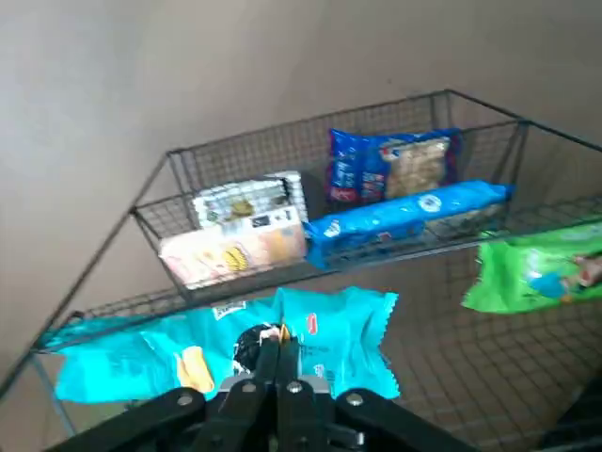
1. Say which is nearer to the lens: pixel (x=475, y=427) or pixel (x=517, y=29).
pixel (x=517, y=29)
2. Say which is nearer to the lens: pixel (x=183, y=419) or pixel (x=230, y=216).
pixel (x=183, y=419)
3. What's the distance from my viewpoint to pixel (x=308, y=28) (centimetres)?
Depth: 52.4 cm.
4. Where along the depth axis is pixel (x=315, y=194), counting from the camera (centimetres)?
Looks like 58.4 cm.
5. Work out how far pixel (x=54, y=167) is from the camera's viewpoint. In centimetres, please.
56.0 cm or so.
